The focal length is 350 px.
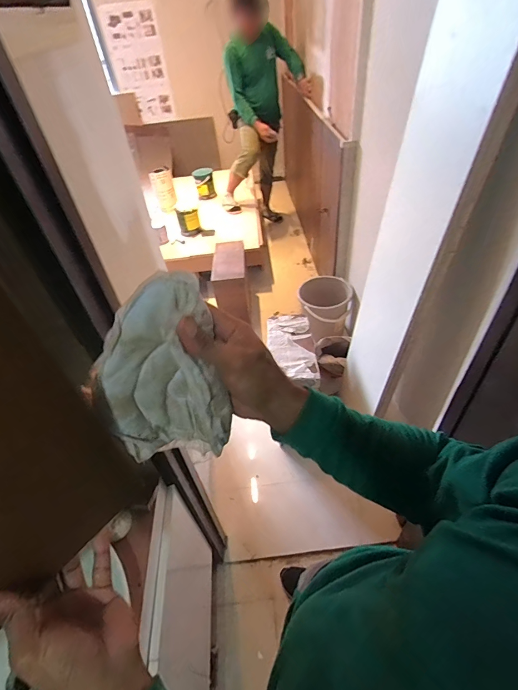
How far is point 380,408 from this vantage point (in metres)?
1.131

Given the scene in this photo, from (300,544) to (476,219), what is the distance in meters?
1.186

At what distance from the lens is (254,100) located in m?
2.270

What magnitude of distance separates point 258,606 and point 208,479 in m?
0.496

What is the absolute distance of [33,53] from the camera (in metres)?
0.601

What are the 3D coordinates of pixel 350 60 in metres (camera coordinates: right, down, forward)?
(0.373, -1.159, 1.439)

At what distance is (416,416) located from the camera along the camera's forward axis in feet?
4.455

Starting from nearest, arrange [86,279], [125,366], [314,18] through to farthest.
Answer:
[125,366] → [86,279] → [314,18]

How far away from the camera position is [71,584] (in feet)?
1.163

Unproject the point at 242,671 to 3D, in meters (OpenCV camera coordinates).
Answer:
(-0.051, 0.990, 1.068)

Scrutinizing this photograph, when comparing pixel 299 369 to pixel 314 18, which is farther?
pixel 314 18

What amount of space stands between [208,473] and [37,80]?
4.465ft

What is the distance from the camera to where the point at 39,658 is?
0.889ft

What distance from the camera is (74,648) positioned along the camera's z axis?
0.935ft

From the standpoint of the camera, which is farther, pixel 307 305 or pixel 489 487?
pixel 307 305

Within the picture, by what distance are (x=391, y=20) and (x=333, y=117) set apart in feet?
2.057

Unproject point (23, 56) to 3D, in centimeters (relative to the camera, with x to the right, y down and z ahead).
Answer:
(-40.2, -49.1, 60.2)

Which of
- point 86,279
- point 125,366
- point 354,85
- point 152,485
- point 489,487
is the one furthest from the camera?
point 354,85

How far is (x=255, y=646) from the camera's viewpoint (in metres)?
1.103

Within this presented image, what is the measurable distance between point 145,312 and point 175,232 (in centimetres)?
224.0

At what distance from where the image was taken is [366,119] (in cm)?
142.7

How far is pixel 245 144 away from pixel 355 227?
1.238m

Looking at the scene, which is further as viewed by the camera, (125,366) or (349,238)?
(349,238)
